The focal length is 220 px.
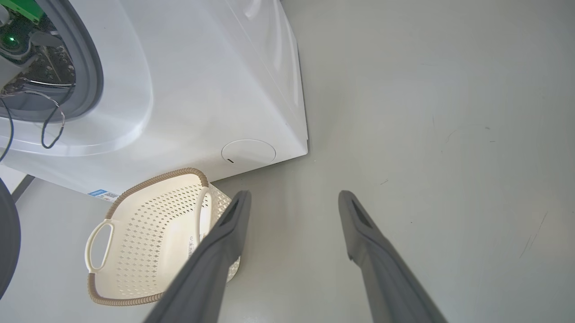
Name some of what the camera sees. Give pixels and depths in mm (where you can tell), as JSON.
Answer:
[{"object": "grey rubber ring", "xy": [92, 76]}, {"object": "washing machine", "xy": [202, 89], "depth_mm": 286}, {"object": "cream basket", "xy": [148, 224], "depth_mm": 507}]

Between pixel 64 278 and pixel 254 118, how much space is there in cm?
84.7

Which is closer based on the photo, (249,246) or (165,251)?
(249,246)

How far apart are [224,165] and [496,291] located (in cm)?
45.1

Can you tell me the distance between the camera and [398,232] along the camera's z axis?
322 mm

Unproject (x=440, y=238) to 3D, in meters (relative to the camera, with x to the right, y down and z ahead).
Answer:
(0.209, 0.105, 0.296)

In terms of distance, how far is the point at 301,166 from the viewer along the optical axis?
0.448 m

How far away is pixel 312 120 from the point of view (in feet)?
1.602

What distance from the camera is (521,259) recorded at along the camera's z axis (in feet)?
0.823

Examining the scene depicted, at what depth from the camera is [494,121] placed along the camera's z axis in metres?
0.330

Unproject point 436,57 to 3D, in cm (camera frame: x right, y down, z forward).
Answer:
(29.3, -20.5, 42.5)

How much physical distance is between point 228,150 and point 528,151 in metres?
0.458

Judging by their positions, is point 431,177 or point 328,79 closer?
point 431,177

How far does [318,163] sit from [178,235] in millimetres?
370

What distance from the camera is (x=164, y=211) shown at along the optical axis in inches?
20.29

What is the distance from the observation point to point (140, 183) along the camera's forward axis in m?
0.446

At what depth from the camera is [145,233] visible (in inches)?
19.73

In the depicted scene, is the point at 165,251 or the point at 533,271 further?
the point at 165,251
